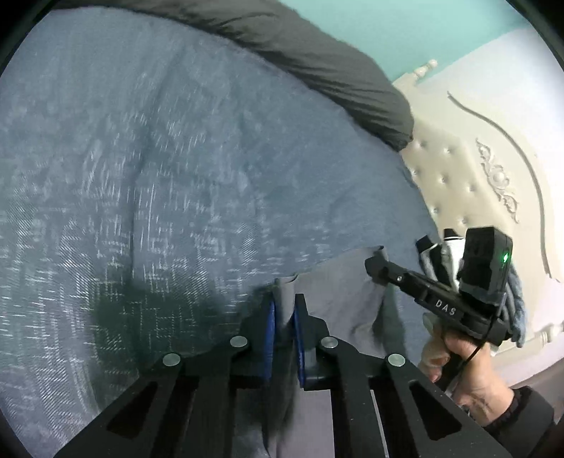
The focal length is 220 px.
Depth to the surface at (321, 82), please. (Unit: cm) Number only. 54.8
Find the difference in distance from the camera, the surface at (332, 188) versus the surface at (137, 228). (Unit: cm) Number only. 21.2
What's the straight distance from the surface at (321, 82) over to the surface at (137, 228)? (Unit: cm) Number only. 65.1
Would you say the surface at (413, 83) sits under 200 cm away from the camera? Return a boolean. True
